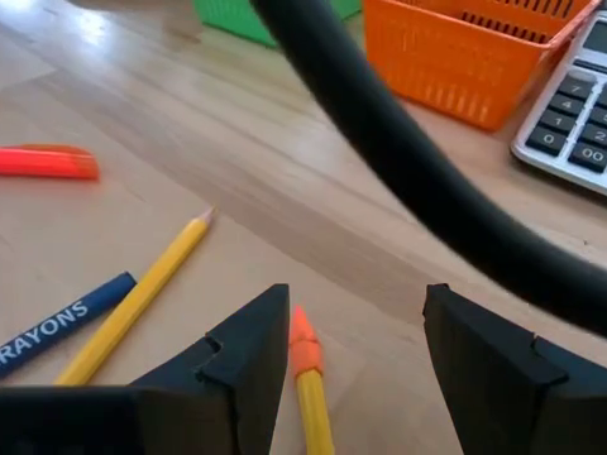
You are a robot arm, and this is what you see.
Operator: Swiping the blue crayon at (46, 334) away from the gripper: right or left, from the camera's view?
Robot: Left
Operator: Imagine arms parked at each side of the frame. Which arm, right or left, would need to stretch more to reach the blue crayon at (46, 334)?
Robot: Right
